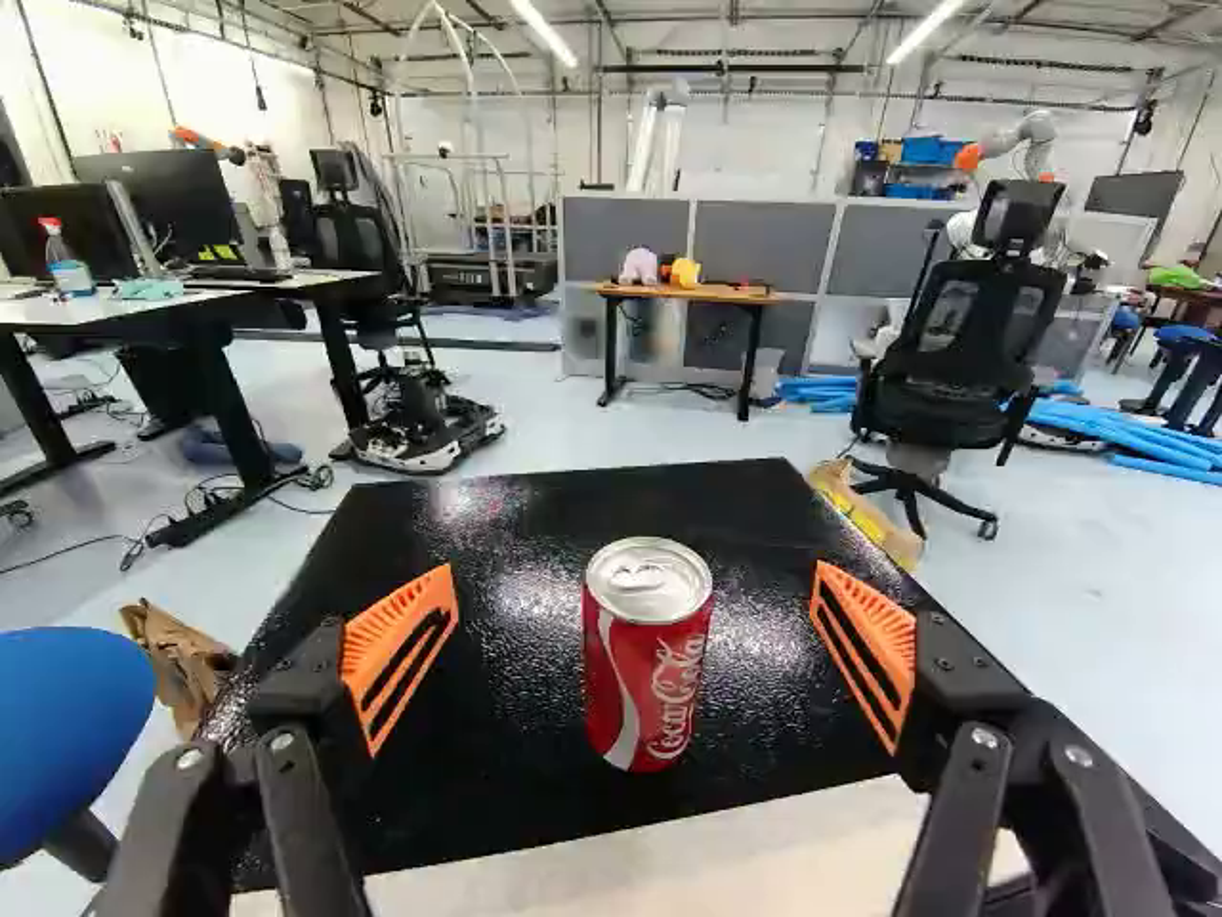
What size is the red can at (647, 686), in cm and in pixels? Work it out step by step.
Real size ≈ 11.1 cm
Edges: (647, 537), (647, 770)
Size in pixels = 770 - 537 = 233 px
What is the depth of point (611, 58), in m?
5.808
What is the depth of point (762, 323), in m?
2.927
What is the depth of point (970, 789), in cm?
9.4
